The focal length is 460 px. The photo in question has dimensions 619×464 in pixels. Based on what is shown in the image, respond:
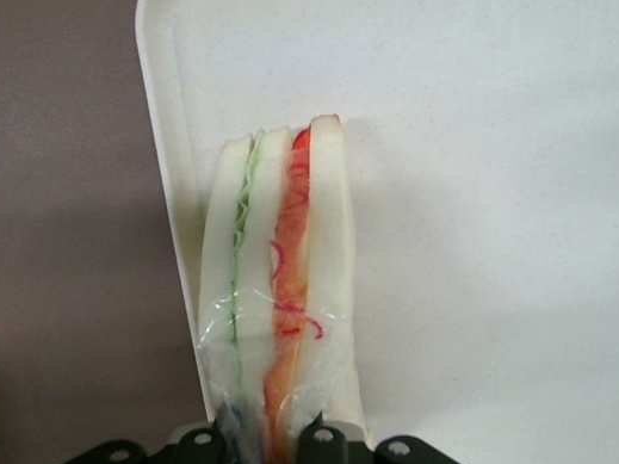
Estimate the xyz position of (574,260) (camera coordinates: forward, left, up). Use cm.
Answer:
(19.7, -11.7, -1.3)

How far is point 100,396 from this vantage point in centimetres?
23.6

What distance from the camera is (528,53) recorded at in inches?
7.21

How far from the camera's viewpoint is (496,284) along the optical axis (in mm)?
202

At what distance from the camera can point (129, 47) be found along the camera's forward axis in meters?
0.20

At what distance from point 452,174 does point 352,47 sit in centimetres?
6.7

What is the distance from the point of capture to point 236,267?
0.515 feet

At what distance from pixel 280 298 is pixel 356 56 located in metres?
0.11

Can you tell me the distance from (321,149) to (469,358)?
0.12 m

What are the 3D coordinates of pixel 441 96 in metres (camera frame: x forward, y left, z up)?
(0.190, -0.054, 0.056)

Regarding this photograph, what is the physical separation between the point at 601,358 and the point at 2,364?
29.2 centimetres

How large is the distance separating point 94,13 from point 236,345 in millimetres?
152

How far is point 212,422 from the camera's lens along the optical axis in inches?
5.07

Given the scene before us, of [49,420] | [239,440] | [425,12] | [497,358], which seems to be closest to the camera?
[239,440]

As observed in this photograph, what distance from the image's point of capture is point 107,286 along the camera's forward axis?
0.733 feet

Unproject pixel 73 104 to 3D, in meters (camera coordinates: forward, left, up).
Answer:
(0.208, 0.102, 0.055)

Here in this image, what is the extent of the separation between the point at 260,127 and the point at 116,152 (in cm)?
6.6

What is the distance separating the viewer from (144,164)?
8.26 inches

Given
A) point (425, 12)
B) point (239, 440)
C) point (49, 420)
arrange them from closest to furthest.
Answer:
point (239, 440) < point (425, 12) < point (49, 420)

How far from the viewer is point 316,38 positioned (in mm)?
190

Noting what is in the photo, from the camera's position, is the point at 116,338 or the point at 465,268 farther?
the point at 116,338

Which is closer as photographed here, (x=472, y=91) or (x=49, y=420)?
(x=472, y=91)

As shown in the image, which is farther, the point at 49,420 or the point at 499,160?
the point at 49,420
